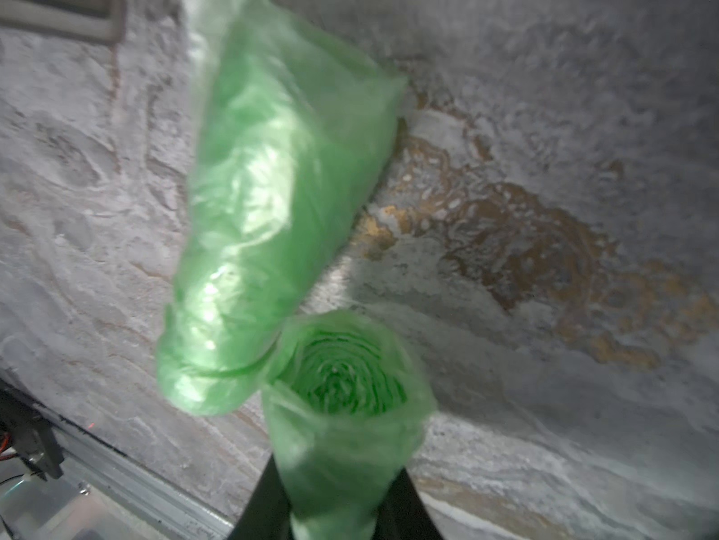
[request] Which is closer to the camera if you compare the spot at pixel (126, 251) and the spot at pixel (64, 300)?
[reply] spot at pixel (126, 251)
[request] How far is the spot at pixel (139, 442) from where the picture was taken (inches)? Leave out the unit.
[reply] 8.0
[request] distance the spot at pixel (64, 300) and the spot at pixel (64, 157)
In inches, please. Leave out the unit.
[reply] 3.6
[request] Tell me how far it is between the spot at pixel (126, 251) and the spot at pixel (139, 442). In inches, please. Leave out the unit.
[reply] 5.8
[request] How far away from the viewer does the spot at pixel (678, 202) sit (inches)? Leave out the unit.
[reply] 2.6
